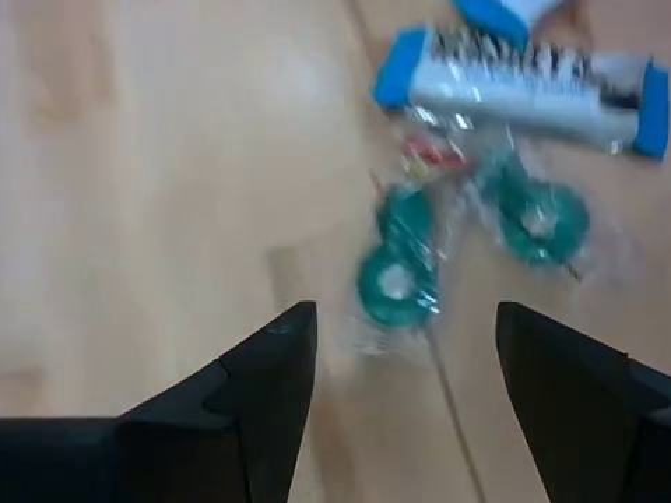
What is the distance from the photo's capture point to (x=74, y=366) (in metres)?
0.167

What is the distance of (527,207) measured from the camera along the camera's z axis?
0.135 m

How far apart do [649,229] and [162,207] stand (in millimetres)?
164

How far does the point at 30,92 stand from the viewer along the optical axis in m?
0.202

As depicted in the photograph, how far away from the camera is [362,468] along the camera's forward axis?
0.444 feet

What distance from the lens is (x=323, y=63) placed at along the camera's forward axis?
0.170m

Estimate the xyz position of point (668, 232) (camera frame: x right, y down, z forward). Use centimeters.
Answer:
(10.0, -0.6, 12.8)

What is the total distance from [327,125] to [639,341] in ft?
0.401

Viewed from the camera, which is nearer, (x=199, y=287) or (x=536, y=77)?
(x=536, y=77)

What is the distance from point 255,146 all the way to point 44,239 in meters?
0.089

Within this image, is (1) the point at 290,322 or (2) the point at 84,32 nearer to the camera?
(1) the point at 290,322

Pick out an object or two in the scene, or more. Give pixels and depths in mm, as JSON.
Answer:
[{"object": "blue-and-white bar", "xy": [531, 76], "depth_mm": 137}]

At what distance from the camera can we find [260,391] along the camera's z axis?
0.066 metres

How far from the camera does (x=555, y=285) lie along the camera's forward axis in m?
0.133

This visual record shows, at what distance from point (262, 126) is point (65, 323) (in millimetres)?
101

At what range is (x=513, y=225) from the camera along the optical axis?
13.7cm

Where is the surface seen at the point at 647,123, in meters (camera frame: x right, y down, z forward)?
(0.095, -0.039, 0.129)

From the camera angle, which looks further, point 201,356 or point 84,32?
point 84,32
